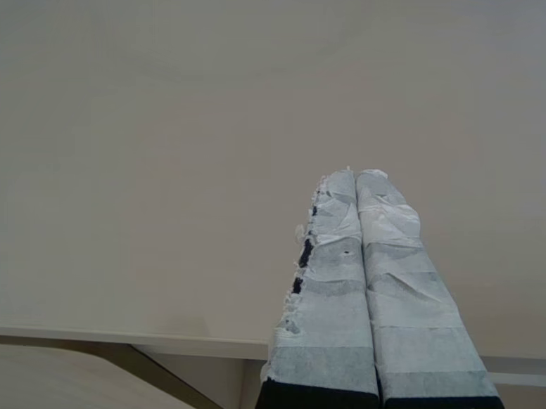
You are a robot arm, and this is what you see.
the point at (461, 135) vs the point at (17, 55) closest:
the point at (461, 135)
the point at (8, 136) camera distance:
298 mm
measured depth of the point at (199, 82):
310 mm
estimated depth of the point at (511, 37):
308 mm
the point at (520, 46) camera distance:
302 mm
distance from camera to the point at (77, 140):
291 mm
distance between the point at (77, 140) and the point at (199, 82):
84 mm
